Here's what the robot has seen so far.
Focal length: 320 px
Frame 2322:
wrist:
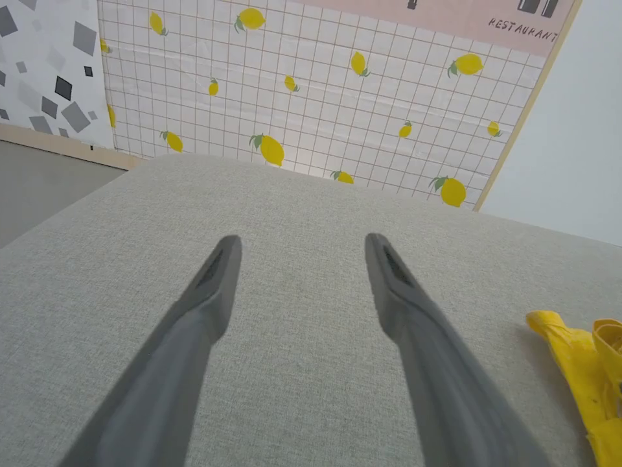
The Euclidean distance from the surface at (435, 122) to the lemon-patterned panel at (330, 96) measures 303 mm.
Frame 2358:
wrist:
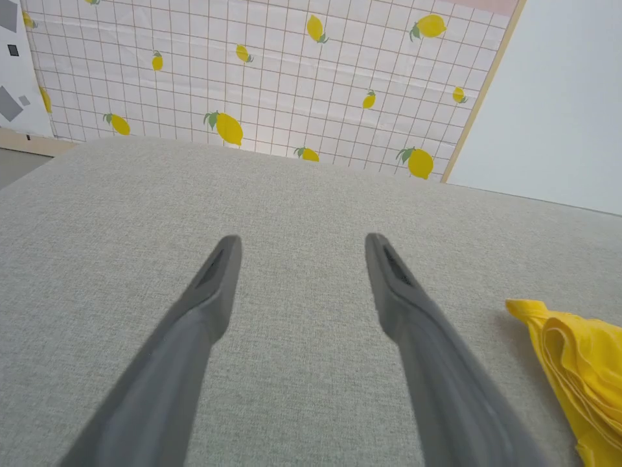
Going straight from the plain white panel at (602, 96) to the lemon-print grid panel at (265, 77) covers 1053 mm.
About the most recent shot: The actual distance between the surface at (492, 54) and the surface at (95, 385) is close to 997 mm.
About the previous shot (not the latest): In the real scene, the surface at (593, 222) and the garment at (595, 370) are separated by 1246 mm, point to point.
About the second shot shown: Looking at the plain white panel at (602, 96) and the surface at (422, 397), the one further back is the plain white panel at (602, 96).
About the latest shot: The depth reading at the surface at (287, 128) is 908 mm.
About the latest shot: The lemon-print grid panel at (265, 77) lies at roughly 830 mm from the camera.
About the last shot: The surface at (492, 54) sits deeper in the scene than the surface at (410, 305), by 705 mm.
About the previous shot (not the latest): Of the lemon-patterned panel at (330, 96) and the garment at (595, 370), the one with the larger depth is the lemon-patterned panel.
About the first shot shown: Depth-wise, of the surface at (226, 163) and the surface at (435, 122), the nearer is the surface at (226, 163).
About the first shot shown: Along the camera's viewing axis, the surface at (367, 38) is 809 mm out.
